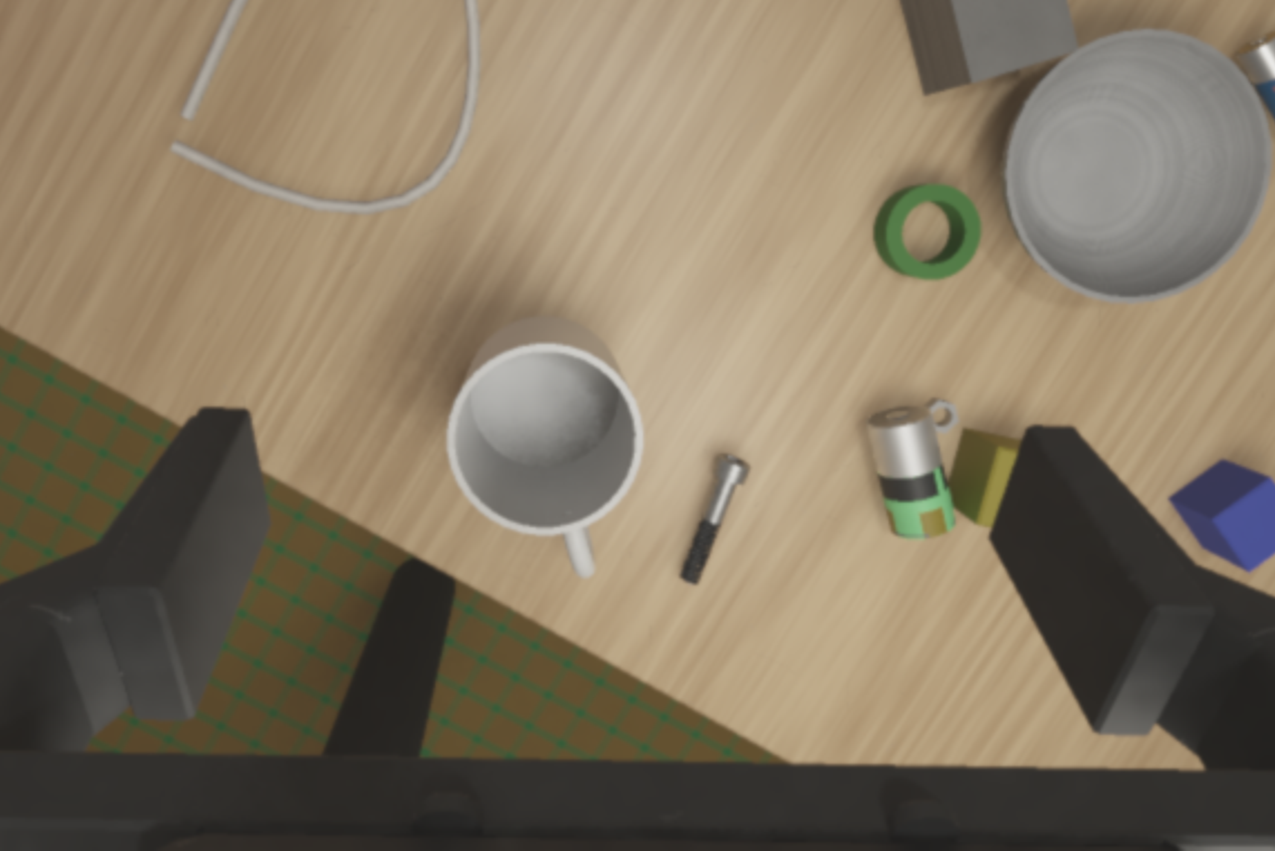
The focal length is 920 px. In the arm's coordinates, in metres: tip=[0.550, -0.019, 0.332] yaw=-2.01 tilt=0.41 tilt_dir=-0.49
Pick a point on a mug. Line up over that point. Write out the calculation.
Mug: pixel (545, 432)
Going straight down, the gripper lands at: (563, 265)
Error right in the picture ≈ -0.008 m
Error up in the picture ≈ -0.087 m
Picture right, in the arm's axes = (cos(yaw), sin(yaw)) = (cos(-2.01), sin(-2.01)) = (-0.425, -0.905)
Picture up, in the arm's axes = (-sin(yaw), cos(yaw)) = (0.905, -0.425)
Move = error right × picture right + error up × picture up = -0.008 × (-0.425, -0.905) + (-0.087) × (0.905, -0.425) = (-0.075, 0.044) m
New position = tip + move = (0.550, -0.019) + (-0.075, 0.044) = (0.475, 0.025) m
Length of the move = √((-0.075)² + 0.044²) = 0.087 m
Lined up before moving (within 0.02 m)? 0.087 ≥ 0.02, so no
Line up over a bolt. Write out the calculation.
Bolt: pixel (713, 514)
Going straight down, the gripper lands at: (563, 265)
Error right in the picture ≈ 0.081 m
Error up in the picture ≈ -0.127 m
Picture right, in the arm's axes = (cos(yaw), sin(yaw)) = (cos(-2.01), sin(-2.01)) = (-0.425, -0.905)
Picture up, in the arm's axes = (-sin(yaw), cos(yaw)) = (0.905, -0.425)
Move = error right × picture right + error up × picture up = 0.081 × (-0.425, -0.905) + (-0.127) × (0.905, -0.425) = (-0.149, -0.019) m
New position = tip + move = (0.550, -0.019) + (-0.149, -0.019) = (0.401, -0.038) m
Length of the move = √((-0.149)² + (-0.019)²) = 0.150 m
Lined up before moving (within 0.02 m)? 0.150 ≥ 0.02, so no
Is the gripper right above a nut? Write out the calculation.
Nut: pixel (947, 418)
Going straight down, the gripper lands at: (563, 265)
Error right in the picture ≈ 0.206 m
Error up in the picture ≈ -0.076 m
Picture right, in the arm's axes = (cos(yaw), sin(yaw)) = (cos(-2.01), sin(-2.01)) = (-0.425, -0.905)
Picture up, in the arm's axes = (-sin(yaw), cos(yaw)) = (0.905, -0.425)
Move = error right × picture right + error up × picture up = 0.206 × (-0.425, -0.905) + (-0.076) × (0.905, -0.425) = (-0.156, -0.154) m
New position = tip + move = (0.550, -0.019) + (-0.156, -0.154) = (0.394, -0.173) m
Length of the move = √((-0.156)² + (-0.154)²) = 0.219 m
Lined up (within 0.02 m)? 0.219 ≥ 0.02, so no
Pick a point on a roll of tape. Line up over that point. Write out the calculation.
Roll of tape: pixel (956, 240)
Going straight down, the gripper lands at: (563, 265)
Error right in the picture ≈ 0.200 m
Error up in the picture ≈ 0.019 m
Picture right, in the arm's axes = (cos(yaw), sin(yaw)) = (cos(-2.01), sin(-2.01)) = (-0.425, -0.905)
Picture up, in the arm's axes = (-sin(yaw), cos(yaw)) = (0.905, -0.425)
Move = error right × picture right + error up × picture up = 0.200 × (-0.425, -0.905) + 0.019 × (0.905, -0.425) = (-0.068, -0.189) m
New position = tip + move = (0.550, -0.019) + (-0.068, -0.189) = (0.482, -0.208) m
Length of the move = √((-0.068)² + (-0.189)²) = 0.201 m
Lined up before moving (within 0.02 m)? 0.201 ≥ 0.02, so no
